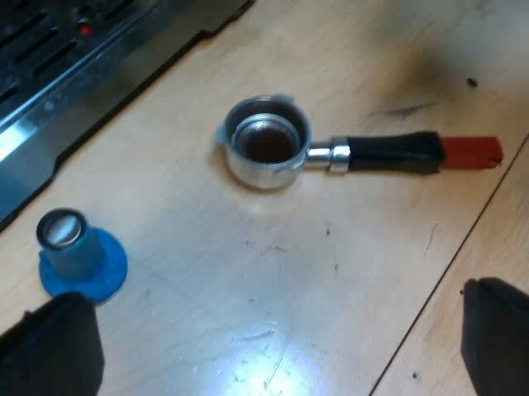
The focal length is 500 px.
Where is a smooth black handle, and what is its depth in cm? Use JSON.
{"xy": [417, 153], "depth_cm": 36.1}
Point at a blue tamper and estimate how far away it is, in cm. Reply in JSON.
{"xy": [83, 260], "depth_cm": 27.3}
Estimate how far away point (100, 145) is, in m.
0.36
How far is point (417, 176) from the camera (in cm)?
38.5
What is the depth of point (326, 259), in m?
0.35
